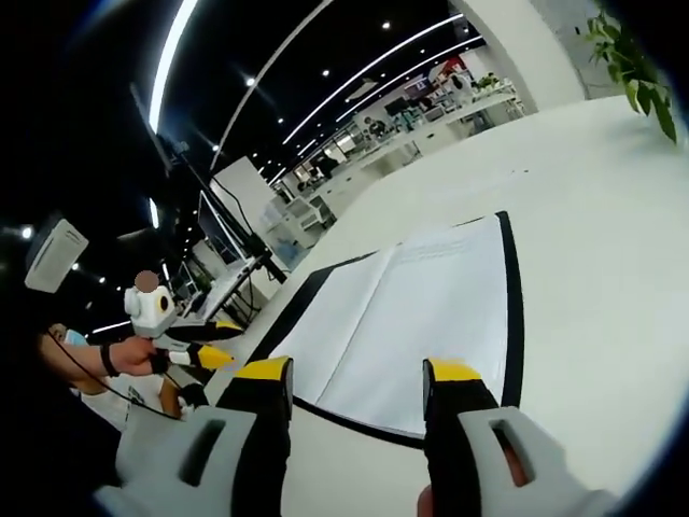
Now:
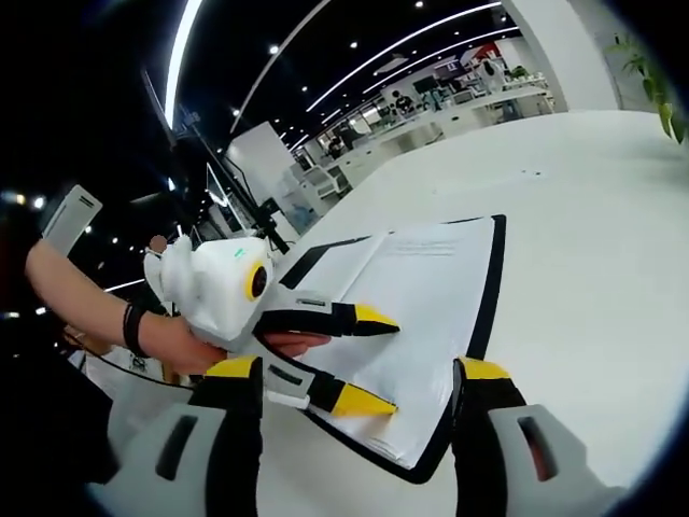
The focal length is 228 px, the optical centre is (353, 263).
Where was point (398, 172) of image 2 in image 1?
[388, 192]
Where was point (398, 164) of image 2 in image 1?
[388, 181]
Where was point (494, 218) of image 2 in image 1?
[497, 215]
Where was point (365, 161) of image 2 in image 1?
[346, 188]
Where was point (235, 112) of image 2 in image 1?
[214, 147]
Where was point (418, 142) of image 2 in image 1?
[396, 165]
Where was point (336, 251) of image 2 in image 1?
[342, 270]
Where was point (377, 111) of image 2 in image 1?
[351, 138]
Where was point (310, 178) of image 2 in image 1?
[292, 210]
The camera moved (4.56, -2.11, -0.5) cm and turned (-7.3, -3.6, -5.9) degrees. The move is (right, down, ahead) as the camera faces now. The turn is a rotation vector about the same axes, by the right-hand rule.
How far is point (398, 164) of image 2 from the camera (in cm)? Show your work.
In image 1: (388, 181)
Lens distortion: too large to triangulate
Estimated depth ≈ 89.1 cm
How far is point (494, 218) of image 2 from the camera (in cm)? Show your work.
In image 1: (497, 215)
Lens distortion: too large to triangulate
Estimated depth ≈ 27.5 cm
